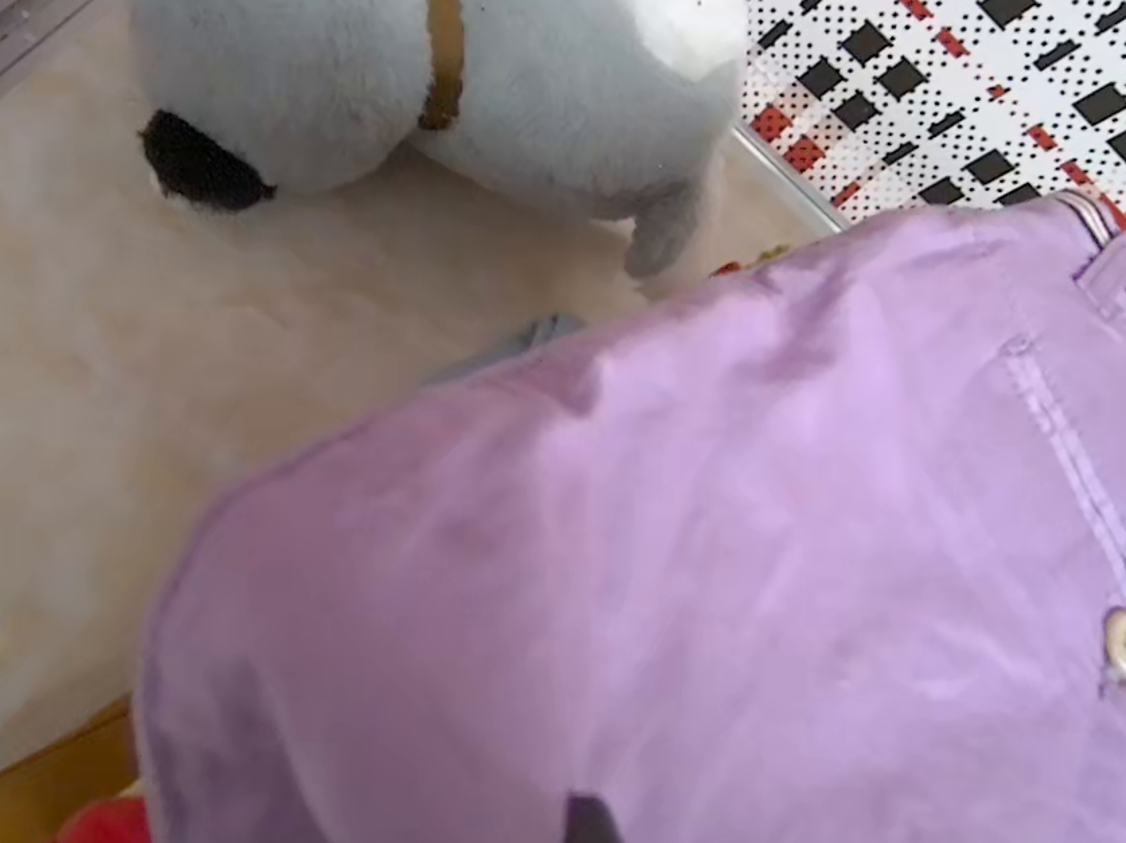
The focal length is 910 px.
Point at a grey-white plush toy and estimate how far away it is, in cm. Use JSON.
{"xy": [509, 16], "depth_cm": 32.8}
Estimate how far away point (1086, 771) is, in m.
0.186
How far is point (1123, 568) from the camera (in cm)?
21.7
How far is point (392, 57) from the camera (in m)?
0.315
